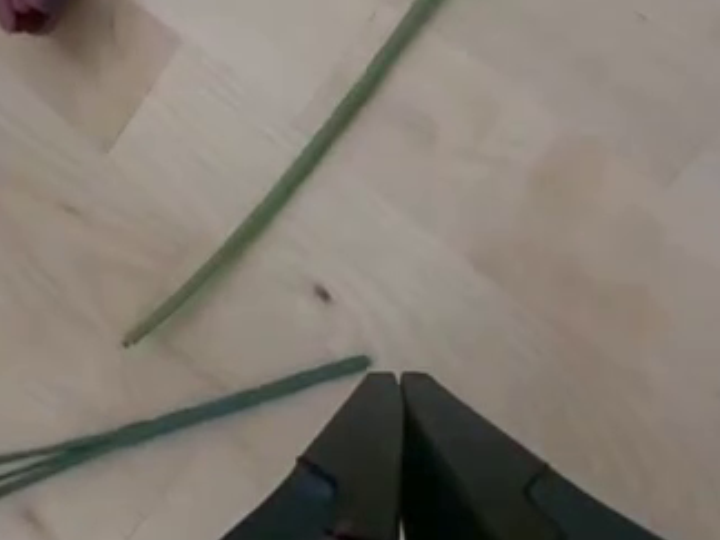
**What distance separates pixel (30, 432) from the camera?
A) 0.24 meters
B) 0.13 meters
C) 0.82 meters
D) 0.45 meters**
A

**Compute the norm of the vector from pixel (238, 465) to pixel (161, 472).
A) 0.17 meters
B) 0.03 meters
C) 0.05 meters
D) 0.09 meters**
B

**the camera and pixel (92, 514) more than 0.6 meters apart?
A) Yes
B) No**
B

**What distance separates pixel (130, 101) from the camera?
A) 0.14 meters
B) 0.43 meters
C) 0.24 meters
D) 0.76 meters**
C

**Pixel (3, 267) — depth?
A) 0.17 meters
B) 0.25 meters**
B

**Report the point-to-point distance between pixel (87, 258) and pixel (3, 267). (in meters) A rough figure will do.**
0.04 meters

**How far from the camera would you say pixel (87, 258) is?
A) 0.24 meters
B) 0.37 meters**
A

